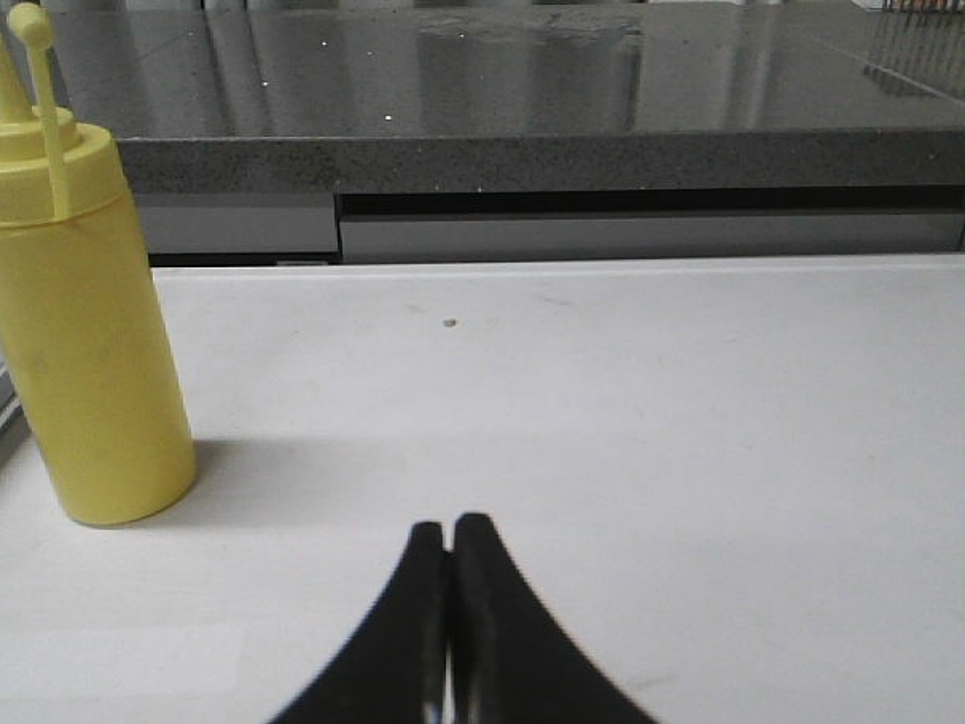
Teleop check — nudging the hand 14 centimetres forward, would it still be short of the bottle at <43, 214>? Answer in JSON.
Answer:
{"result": true}
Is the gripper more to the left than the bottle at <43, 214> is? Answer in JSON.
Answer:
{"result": false}
